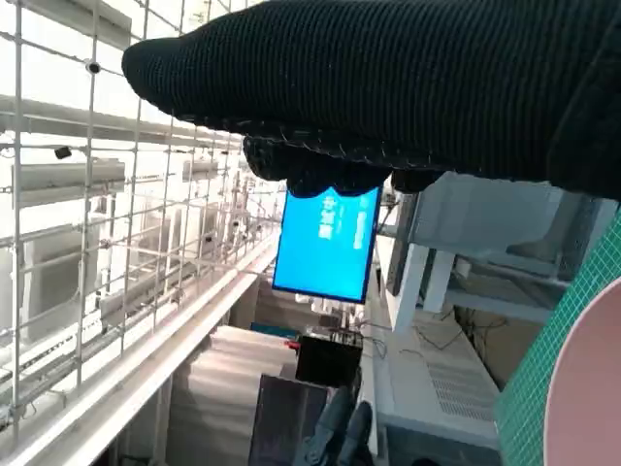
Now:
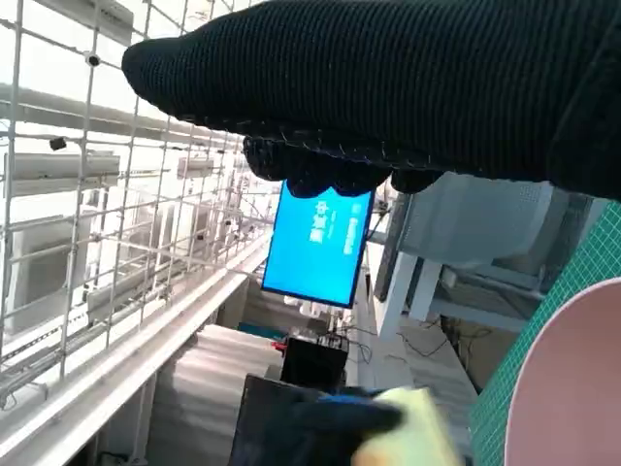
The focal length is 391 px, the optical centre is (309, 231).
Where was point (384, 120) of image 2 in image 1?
on the gripper
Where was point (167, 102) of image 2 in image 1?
on the gripper
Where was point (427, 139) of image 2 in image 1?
on the gripper
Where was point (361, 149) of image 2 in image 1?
on the gripper
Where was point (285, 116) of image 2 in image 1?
on the gripper
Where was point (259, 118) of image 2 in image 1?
on the gripper
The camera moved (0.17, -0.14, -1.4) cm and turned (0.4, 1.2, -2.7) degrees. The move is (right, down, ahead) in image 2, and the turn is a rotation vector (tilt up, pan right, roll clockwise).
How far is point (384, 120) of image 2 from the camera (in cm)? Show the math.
Same point in image 1: it moves with the camera, so can't triangulate
Depth by eye ≈ 6.2 cm
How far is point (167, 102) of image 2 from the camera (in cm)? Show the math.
Same point in image 1: it moves with the camera, so can't triangulate
Depth by eye ≈ 7.7 cm
